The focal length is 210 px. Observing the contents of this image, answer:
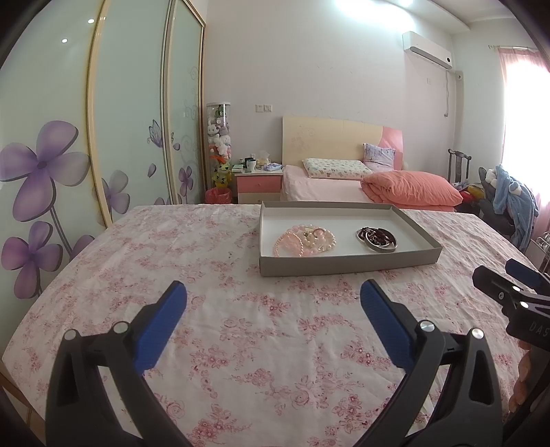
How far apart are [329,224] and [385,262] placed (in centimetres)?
17.0

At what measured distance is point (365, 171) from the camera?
1866 mm

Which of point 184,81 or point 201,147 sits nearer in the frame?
point 184,81

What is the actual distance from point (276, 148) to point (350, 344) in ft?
7.50

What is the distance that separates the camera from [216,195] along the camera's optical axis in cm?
197.9

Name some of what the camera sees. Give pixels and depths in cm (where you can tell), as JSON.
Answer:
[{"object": "floral bedspread", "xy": [213, 261], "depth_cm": 32.4}, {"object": "metal bangle", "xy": [377, 239]}]

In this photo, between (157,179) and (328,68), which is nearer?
(157,179)

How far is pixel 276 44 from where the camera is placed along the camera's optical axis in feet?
5.59

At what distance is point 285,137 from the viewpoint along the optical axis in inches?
83.92

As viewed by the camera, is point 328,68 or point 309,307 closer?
point 309,307

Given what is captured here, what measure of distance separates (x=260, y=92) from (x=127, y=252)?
221.8 cm

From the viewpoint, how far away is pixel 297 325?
0.22 metres

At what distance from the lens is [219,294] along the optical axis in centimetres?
26.0

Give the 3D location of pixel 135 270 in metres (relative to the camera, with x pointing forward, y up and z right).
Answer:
(0.289, -0.075, -0.229)

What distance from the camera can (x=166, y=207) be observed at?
0.53 metres

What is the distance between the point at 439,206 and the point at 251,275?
1.50 meters

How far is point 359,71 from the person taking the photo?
183.3 cm

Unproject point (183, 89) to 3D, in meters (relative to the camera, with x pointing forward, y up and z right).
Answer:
(1.486, 1.214, -0.812)
